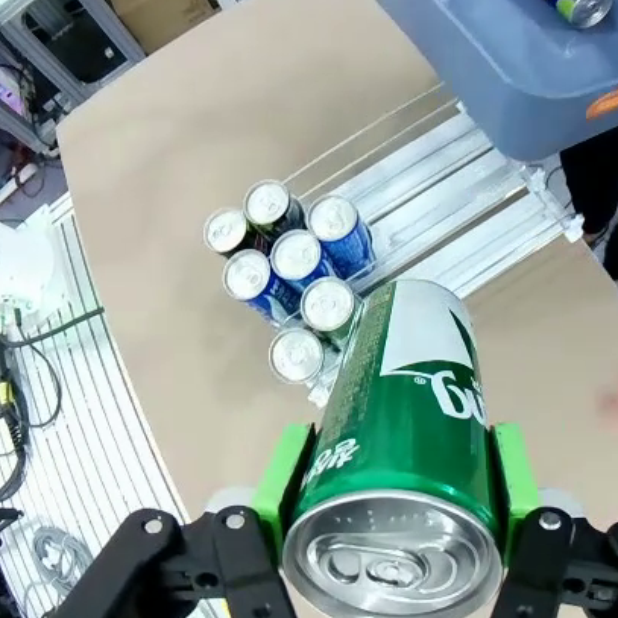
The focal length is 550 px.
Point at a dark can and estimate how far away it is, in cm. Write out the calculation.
Location: (272, 207)
Opposite edges: (255, 225), (292, 195)
Size in the image = sqrt((292 - 255)^2 + (225 - 195)^2) = 48 px
Real size ≈ 5.2 cm
Distance = focal length * real size / size in the image = 550 * 5.2 / 48 = 59.6 cm
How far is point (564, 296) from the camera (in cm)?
62.2
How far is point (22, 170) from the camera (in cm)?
186.5
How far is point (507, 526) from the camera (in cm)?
10.5
